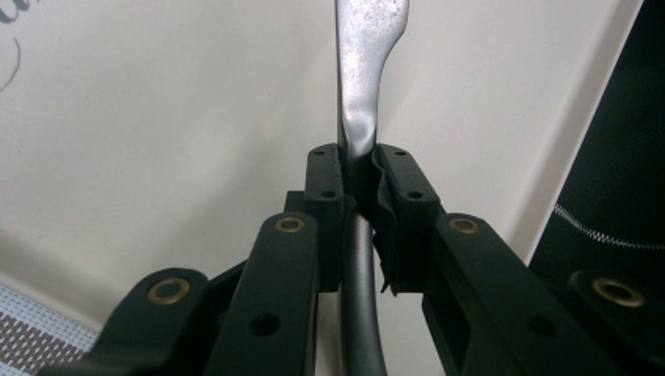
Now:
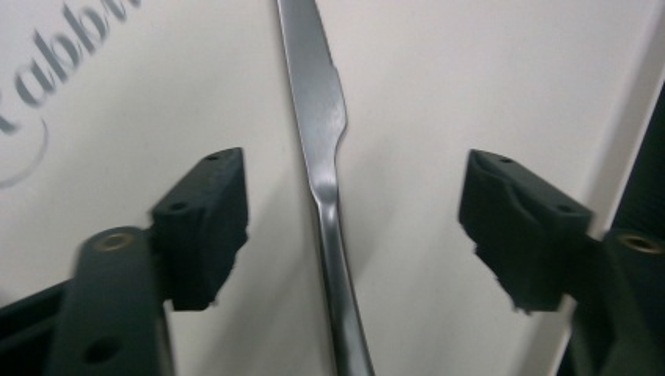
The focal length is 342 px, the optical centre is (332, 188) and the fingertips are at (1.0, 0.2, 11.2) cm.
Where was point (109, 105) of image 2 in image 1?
[87, 30]
